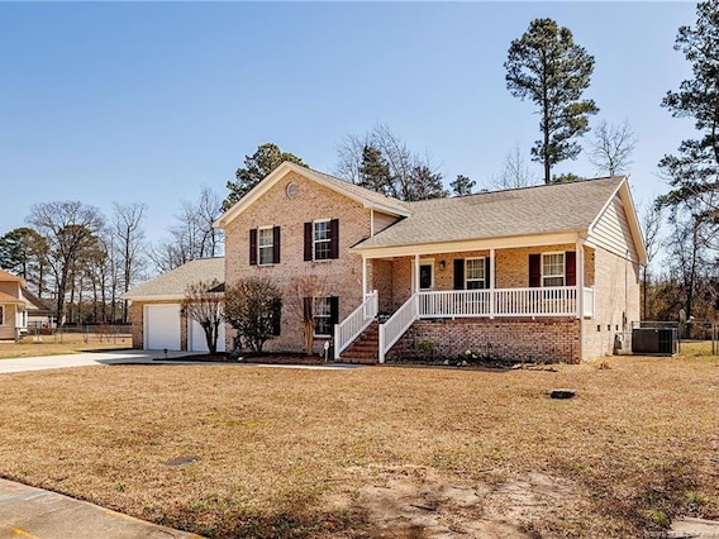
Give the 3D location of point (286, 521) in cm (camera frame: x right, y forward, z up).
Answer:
(-55, 429, -191)

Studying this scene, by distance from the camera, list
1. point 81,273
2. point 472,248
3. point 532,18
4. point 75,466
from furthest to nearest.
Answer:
point 81,273 > point 532,18 > point 472,248 > point 75,466

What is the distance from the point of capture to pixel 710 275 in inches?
1297

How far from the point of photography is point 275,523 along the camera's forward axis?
14.0ft

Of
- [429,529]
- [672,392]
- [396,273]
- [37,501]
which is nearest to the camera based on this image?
[429,529]

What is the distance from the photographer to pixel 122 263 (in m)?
58.0

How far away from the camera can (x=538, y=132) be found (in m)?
35.0

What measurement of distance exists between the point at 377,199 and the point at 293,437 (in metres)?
15.4

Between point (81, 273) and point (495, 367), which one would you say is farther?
point (81, 273)

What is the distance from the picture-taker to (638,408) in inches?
352

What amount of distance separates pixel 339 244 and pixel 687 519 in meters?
17.2

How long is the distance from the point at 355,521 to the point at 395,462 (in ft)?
5.77

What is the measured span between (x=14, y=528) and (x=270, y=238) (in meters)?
18.7

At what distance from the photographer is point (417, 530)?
4.07m

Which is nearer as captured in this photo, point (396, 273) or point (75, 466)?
point (75, 466)

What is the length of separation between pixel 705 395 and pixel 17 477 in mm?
10763

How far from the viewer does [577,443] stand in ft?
21.7

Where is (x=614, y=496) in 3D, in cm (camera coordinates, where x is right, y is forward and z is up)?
(214, 469, -191)

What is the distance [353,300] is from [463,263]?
4.10 meters

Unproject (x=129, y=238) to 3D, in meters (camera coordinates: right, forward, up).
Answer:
(-23.07, 57.40, 3.12)

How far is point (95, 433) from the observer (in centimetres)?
774

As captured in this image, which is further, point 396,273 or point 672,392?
point 396,273

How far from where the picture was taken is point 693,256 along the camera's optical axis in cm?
3439
